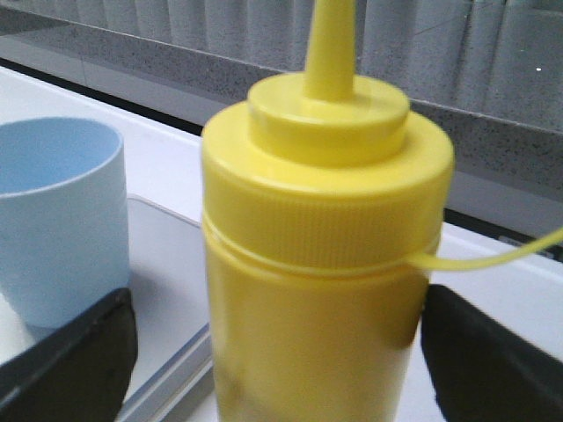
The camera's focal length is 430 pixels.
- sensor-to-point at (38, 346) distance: 8.3 centimeters
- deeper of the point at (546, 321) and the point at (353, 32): The point at (546, 321)
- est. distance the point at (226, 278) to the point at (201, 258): 15.9 centimeters
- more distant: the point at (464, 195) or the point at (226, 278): The point at (464, 195)
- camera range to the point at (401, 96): 10.5 centimeters
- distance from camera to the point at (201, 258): 25.6 centimeters
